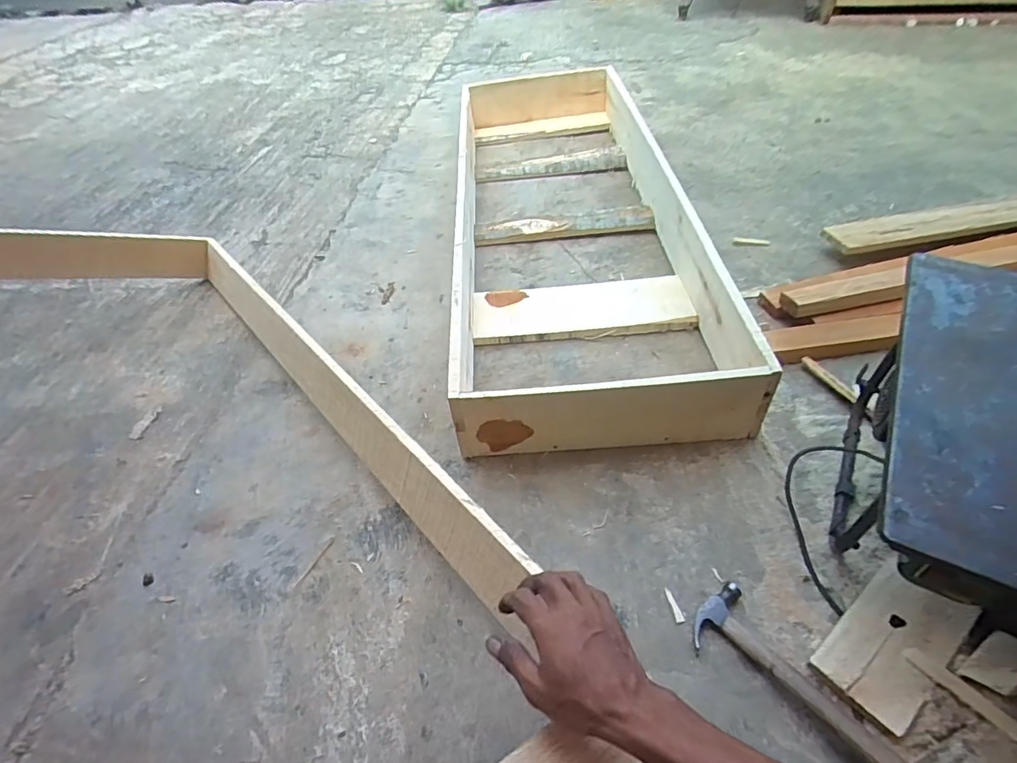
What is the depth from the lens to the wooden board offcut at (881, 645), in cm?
60.9
